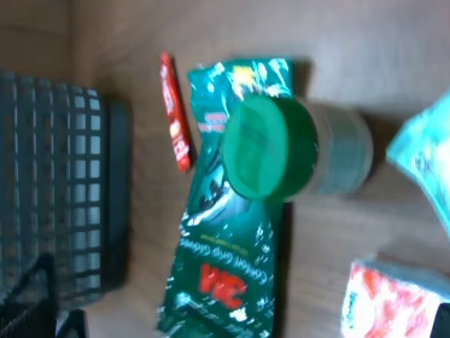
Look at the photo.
Suppose scene points in front of the lens get negative z values. Which object's z is the minimum of the two, the green-lidded jar or the packet near [216, 312]?

The packet

Would the green-lidded jar have to move leftward in the image to sit directly above or below the packet near [216, 312]?

Yes

In a horizontally flipped copy of this image, which side of the packet near [216, 312] would the green-lidded jar be on, right or left?

Left

If you rotated this photo by 180 degrees, would the green lid be the higher of the two, compared with the packet near [216, 312]?

No

